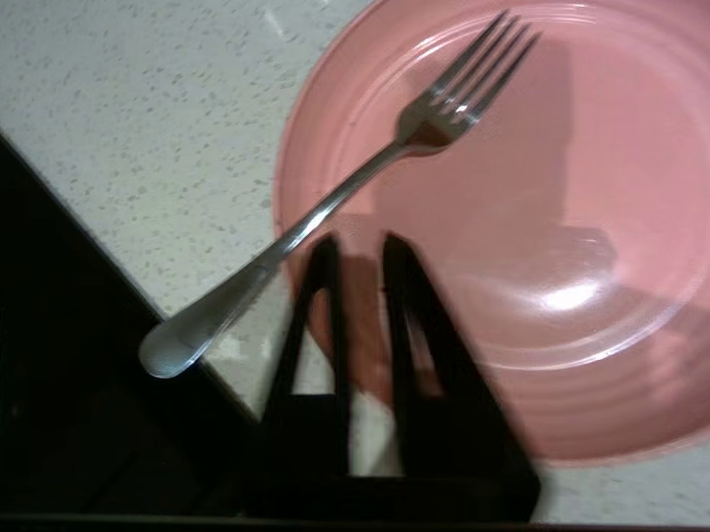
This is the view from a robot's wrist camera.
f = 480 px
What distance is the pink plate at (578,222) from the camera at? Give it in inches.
7.4 inches
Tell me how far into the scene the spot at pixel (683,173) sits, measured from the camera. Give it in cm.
18.1 centimetres
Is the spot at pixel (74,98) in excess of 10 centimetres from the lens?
Yes
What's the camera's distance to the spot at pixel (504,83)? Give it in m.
0.192 metres
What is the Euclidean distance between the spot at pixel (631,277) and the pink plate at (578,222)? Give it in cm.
2.7 centimetres
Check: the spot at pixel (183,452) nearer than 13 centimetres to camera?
No
